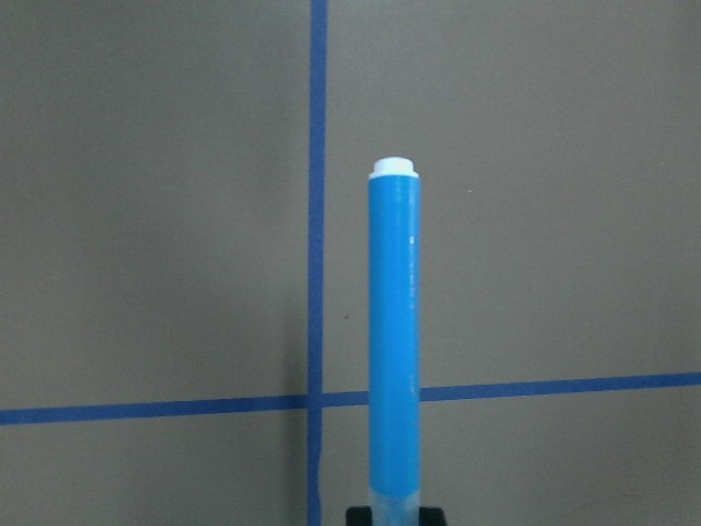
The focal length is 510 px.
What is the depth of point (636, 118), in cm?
35.1
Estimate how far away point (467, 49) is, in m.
0.333
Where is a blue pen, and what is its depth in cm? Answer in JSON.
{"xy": [392, 185], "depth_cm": 13.6}
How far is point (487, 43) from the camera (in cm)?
33.4
